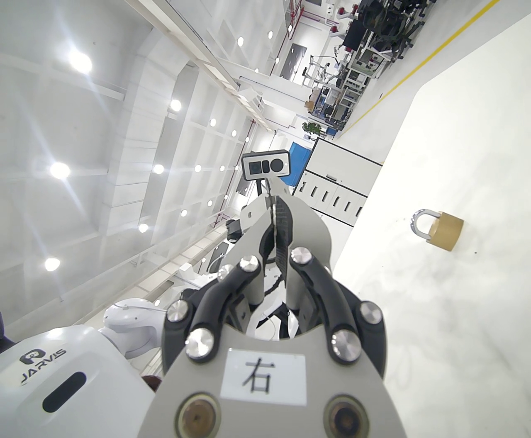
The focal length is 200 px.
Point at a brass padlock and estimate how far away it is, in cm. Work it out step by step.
Position in the image: (446, 227)
Opposite edges: (429, 242), (441, 212)
Apparent size = sqrt((441 - 429)**2 + (242 - 212)**2) = 32 px
Physical size ~ 4.3 cm
Depth = focal length * physical size / apparent size = 200 * 4.3 / 32 = 26.9 cm
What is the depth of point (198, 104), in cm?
416.9
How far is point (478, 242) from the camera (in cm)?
21.3
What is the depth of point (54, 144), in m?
2.256
